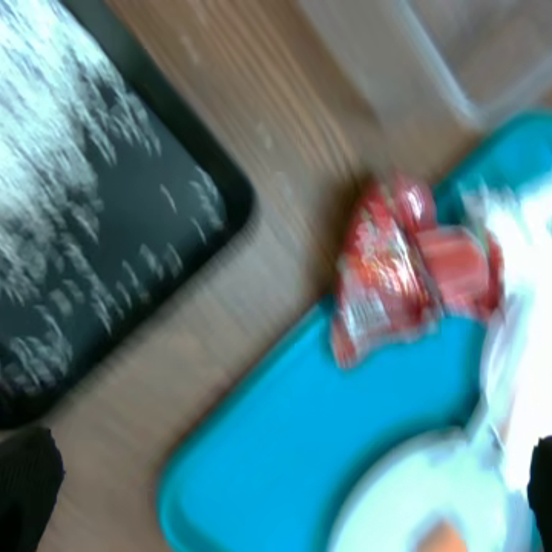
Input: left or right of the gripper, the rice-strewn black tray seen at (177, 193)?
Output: left
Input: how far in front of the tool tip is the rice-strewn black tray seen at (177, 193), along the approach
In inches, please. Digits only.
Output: 8.5
